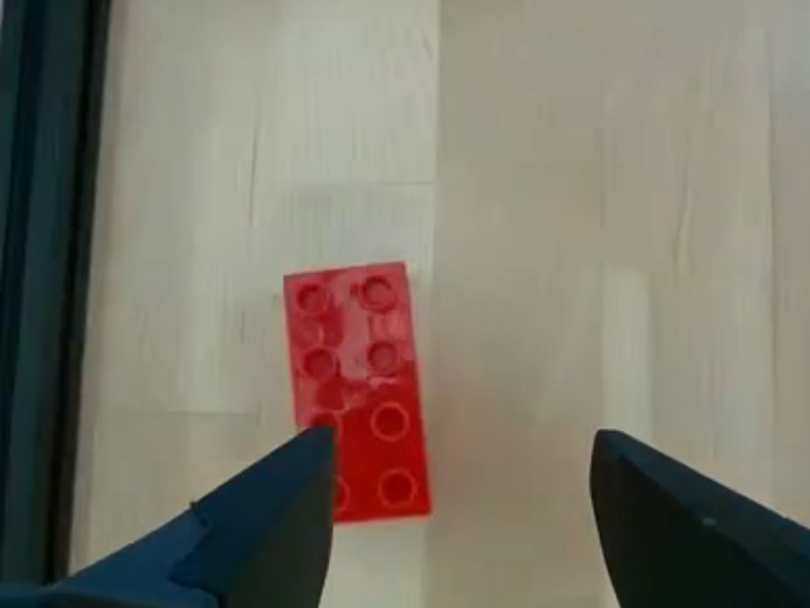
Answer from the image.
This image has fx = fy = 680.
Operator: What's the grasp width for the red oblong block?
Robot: Best guess: 1.2 inches.
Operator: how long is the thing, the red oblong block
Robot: I'd put the red oblong block at 2.5 inches.
